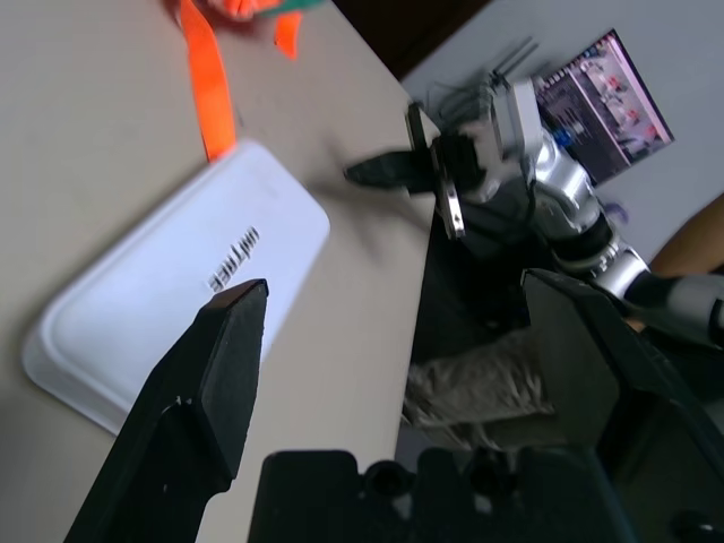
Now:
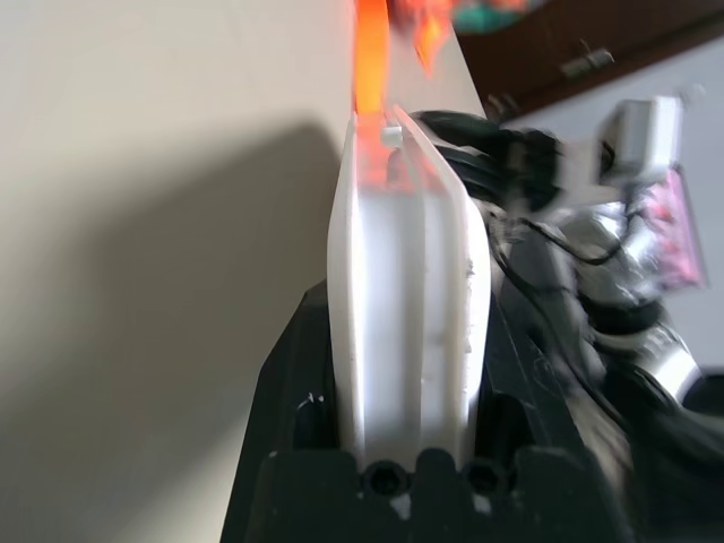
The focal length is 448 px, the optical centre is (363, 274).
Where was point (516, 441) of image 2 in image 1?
on the gripper
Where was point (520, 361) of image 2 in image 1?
on the gripper
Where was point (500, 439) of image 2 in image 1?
on the gripper
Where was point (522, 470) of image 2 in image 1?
on the gripper
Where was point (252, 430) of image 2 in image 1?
on the gripper
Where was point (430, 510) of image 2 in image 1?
on the gripper
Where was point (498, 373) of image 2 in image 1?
on the gripper
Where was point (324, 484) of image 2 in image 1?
on the gripper
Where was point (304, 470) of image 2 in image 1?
on the gripper
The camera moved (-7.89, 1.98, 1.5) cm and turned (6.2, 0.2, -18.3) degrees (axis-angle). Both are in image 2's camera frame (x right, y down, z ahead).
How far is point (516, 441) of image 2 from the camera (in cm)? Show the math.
Same point in image 1: it moves with the camera, so can't triangulate
Estimated depth ≈ 7.0 cm
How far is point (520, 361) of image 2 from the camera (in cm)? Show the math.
Same point in image 1: it moves with the camera, so can't triangulate
Estimated depth ≈ 8.0 cm
